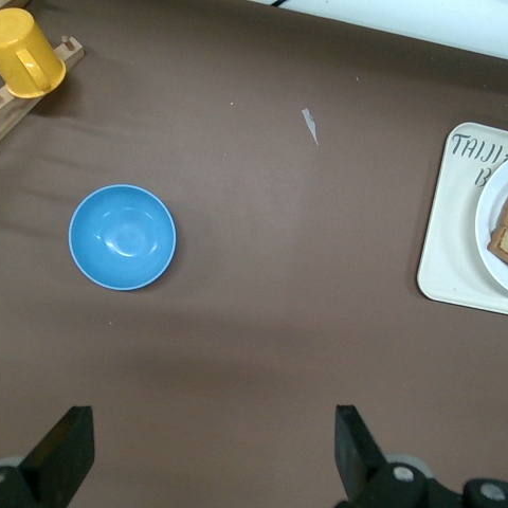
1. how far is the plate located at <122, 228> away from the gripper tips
It measures 437 mm.
